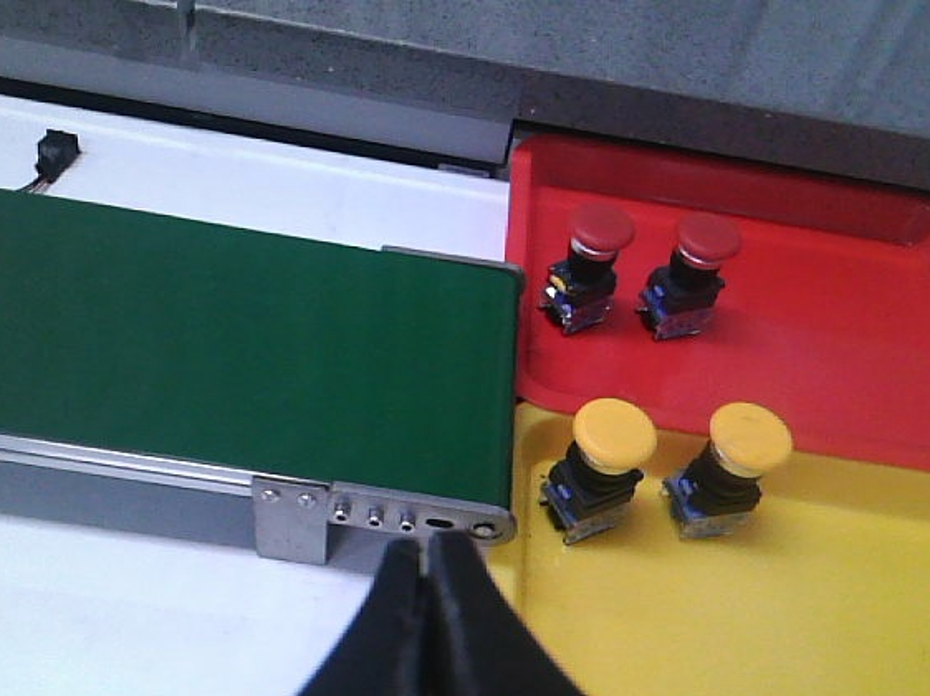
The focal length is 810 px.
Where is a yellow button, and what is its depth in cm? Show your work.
Position in the image: (614, 430)
Edge pixels: (597, 399), (632, 469)
Size in pixels = sqrt((632 - 597)^2 + (469 - 399)^2) = 78 px
Actual size ≈ 3.6 cm
Depth = focal length * actual size / size in pixels = 810 * 3.6 / 78 = 37.4 cm
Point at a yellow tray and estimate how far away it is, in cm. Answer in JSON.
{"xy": [780, 657], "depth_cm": 38.2}
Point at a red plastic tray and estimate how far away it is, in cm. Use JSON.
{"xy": [831, 331], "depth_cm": 53.0}
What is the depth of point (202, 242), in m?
0.423
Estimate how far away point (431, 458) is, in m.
0.355
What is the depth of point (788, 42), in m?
0.588
